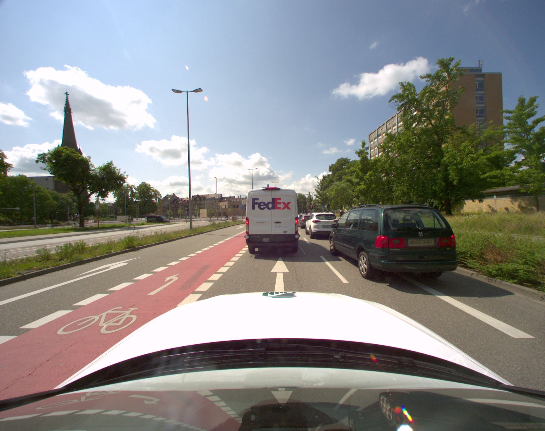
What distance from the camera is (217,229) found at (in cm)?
2121

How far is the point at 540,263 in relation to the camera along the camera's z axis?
12.1 feet

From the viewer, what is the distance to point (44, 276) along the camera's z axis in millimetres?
5280

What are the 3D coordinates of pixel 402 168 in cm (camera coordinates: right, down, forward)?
(1265, -458, 2052)

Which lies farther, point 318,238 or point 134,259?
point 318,238

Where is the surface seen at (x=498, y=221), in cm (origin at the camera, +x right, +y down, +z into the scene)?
(1208, 39, 1111)

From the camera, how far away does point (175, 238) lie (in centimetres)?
1286

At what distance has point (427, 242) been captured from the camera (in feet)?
13.8

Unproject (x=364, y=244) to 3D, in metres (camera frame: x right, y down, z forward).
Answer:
(2.03, 0.69, 4.71)

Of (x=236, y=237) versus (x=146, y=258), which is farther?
(x=236, y=237)

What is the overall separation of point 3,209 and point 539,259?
12781cm

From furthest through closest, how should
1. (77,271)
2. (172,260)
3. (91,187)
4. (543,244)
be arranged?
(91,187), (172,260), (77,271), (543,244)

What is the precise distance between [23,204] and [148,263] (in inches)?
4619

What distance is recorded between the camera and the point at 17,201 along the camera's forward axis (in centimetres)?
7929

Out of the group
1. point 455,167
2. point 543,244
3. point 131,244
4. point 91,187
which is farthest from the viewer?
point 91,187

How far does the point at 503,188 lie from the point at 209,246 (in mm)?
36582

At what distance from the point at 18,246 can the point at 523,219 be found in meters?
30.7

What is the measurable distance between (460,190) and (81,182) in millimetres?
45218

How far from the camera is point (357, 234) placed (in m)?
5.20

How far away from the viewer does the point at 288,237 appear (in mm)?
7364

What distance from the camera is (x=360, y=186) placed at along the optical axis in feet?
43.0

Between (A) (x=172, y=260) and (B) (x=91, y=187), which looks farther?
(B) (x=91, y=187)

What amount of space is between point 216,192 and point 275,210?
55878 mm
